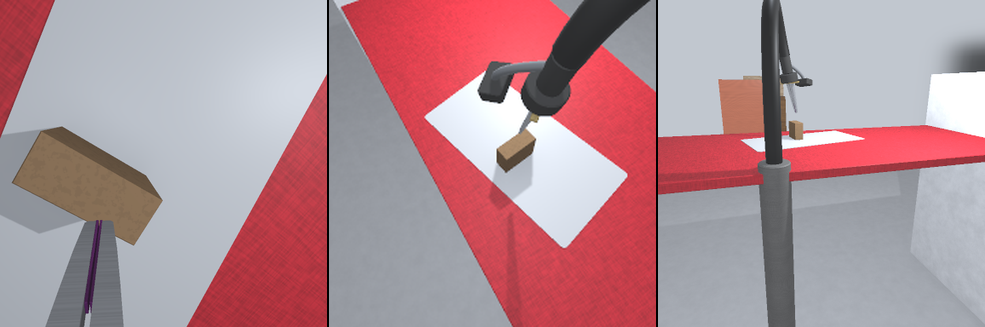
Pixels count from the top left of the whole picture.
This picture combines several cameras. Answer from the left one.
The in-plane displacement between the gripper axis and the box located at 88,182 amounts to 1.0 centimetres to the left and 0.0 centimetres up.
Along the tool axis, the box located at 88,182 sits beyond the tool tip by 4.0 centimetres.
